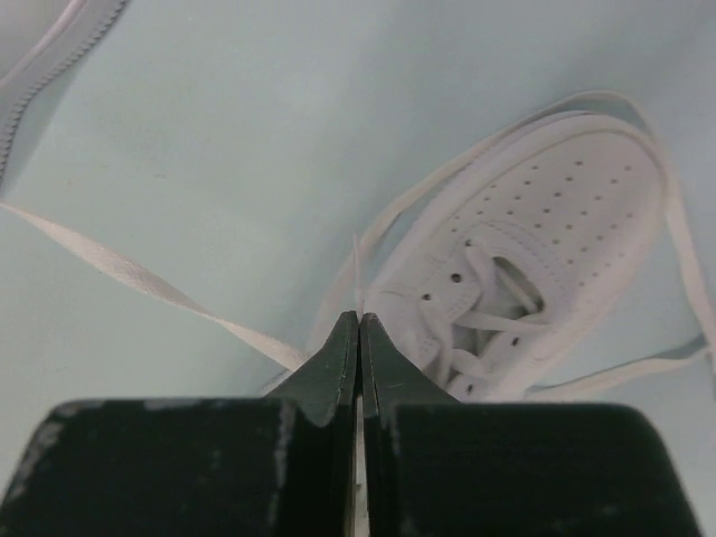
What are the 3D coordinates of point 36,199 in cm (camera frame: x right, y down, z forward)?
(-20.2, -4.4, 26.7)

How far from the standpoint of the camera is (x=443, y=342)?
156 millimetres

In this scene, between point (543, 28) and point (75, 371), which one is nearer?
point (543, 28)

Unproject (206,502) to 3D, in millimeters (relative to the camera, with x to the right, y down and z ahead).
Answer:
(-11, 16, 30)

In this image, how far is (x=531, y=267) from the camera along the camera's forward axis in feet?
0.536

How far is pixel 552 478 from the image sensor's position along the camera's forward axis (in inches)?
1.21

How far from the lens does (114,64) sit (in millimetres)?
244

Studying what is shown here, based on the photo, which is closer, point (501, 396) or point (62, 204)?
point (501, 396)

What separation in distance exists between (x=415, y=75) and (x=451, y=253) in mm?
107

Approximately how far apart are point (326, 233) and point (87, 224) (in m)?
0.149

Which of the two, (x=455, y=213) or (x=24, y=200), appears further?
(x=24, y=200)

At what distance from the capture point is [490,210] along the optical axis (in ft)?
0.567

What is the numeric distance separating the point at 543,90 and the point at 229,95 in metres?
0.164

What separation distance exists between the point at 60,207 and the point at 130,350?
0.098m

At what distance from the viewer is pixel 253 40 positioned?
0.231 metres

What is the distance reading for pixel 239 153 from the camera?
24.3 cm

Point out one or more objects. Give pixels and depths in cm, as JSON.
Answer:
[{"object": "flat strip", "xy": [135, 274], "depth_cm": 26.4}]

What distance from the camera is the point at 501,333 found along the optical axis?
0.163m
